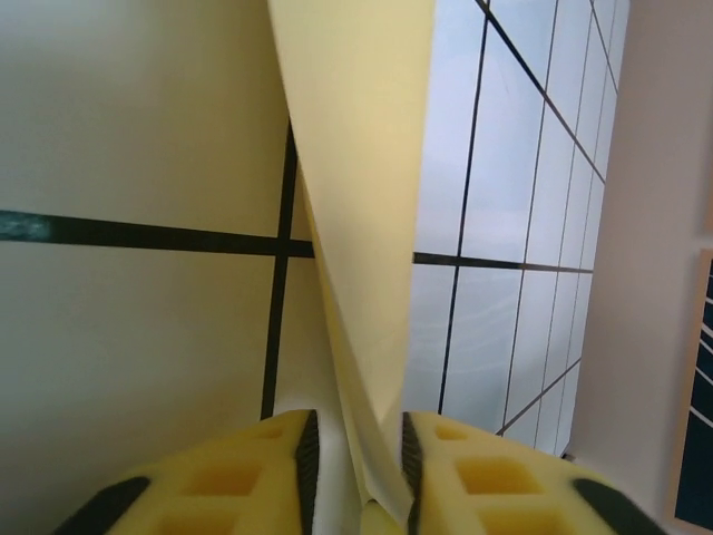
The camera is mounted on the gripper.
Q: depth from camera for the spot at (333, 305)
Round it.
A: 11 centimetres
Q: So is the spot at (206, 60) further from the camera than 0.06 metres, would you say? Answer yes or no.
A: Yes
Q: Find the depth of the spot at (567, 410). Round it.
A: 47 centimetres
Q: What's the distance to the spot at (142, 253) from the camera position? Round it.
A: 7 centimetres
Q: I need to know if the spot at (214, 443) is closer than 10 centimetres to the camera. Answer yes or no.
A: Yes
